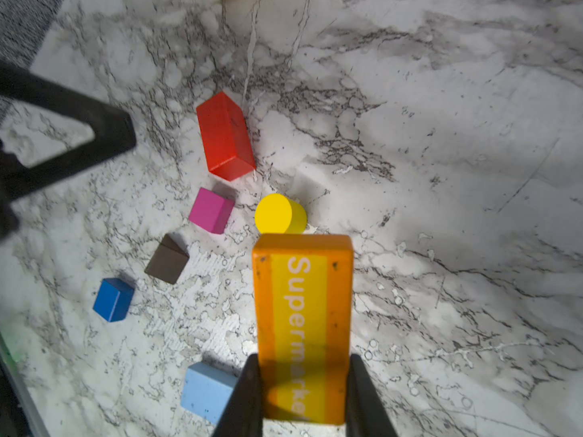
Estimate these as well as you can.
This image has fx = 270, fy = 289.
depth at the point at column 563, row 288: 14.2 cm.
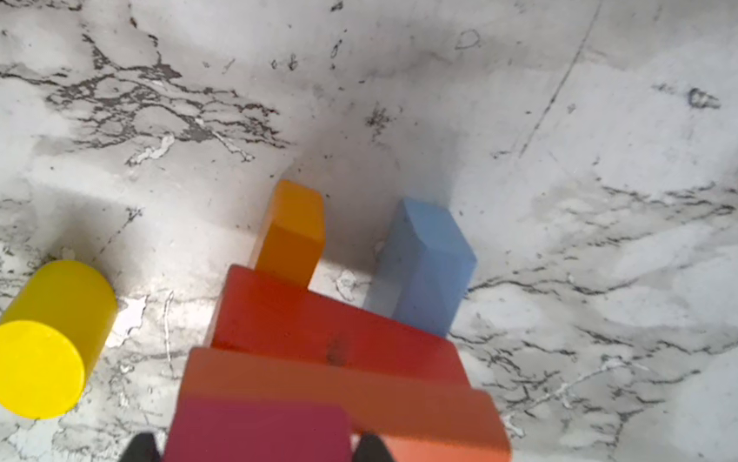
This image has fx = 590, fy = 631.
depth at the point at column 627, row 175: 17.8 cm.
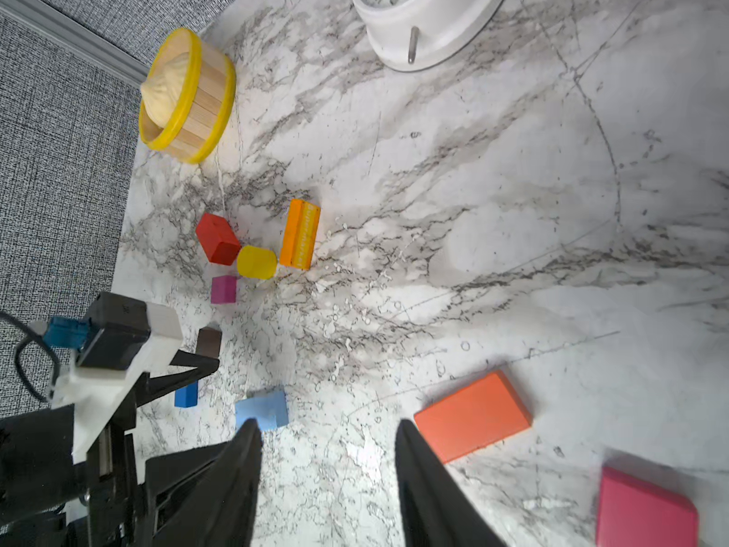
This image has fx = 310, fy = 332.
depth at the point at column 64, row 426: 17.3 cm.
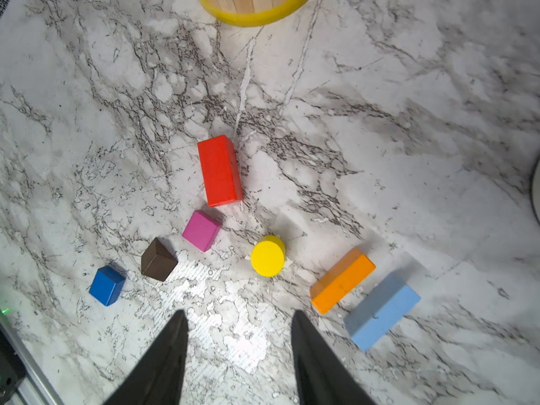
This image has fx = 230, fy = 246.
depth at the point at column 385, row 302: 19.5 cm.
